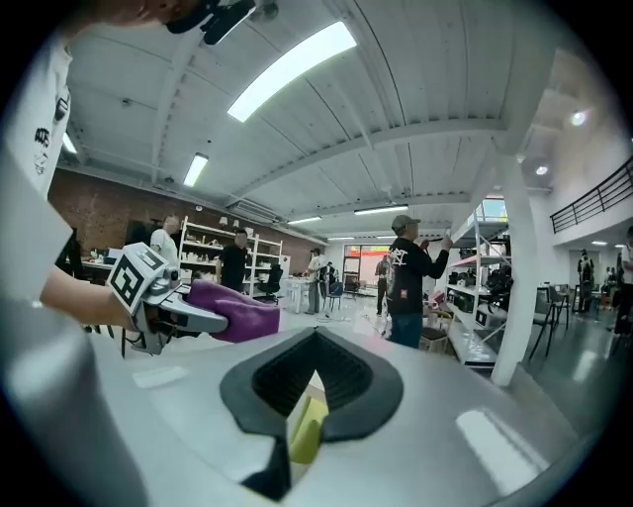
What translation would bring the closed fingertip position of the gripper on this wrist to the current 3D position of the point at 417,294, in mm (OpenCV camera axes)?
(862, 289, 997)

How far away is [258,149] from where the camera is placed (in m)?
1.99

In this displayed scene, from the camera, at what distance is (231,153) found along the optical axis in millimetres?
2047

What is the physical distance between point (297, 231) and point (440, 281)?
20.283 ft

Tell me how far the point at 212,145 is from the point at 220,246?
2410 millimetres

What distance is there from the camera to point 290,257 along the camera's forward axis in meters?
5.64

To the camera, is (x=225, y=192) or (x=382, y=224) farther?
(x=382, y=224)

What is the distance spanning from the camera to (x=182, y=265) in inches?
113.78

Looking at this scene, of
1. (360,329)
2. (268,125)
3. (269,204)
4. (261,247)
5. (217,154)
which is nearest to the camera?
(268,125)

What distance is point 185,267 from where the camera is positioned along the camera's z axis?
2958 mm

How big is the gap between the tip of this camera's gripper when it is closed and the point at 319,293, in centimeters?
379.1

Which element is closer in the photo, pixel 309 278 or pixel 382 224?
pixel 309 278

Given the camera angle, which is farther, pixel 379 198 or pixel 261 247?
pixel 261 247

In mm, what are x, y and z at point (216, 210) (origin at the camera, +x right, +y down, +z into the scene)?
(-2897, -1260, 3759)

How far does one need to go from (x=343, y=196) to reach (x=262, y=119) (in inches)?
94.84

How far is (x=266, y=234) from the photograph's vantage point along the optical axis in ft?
16.37

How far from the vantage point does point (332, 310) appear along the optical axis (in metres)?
4.12

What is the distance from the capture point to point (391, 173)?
231.6 cm

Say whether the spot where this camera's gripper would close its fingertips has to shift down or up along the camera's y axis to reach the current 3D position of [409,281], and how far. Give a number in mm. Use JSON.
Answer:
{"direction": "down", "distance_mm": 177}

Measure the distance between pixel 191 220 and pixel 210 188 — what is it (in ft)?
3.20

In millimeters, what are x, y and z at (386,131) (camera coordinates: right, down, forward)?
(850, -1501, 1429)

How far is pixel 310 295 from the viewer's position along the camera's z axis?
379.3cm

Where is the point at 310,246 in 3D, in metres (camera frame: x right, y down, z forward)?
(-0.282, -0.344, 6.404)

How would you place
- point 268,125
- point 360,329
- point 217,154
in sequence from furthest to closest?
point 360,329
point 217,154
point 268,125

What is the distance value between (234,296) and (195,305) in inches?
2.53

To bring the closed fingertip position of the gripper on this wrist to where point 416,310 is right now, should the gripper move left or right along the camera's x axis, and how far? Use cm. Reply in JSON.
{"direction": "right", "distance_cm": 85.7}

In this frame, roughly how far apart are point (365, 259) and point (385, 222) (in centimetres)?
164.8
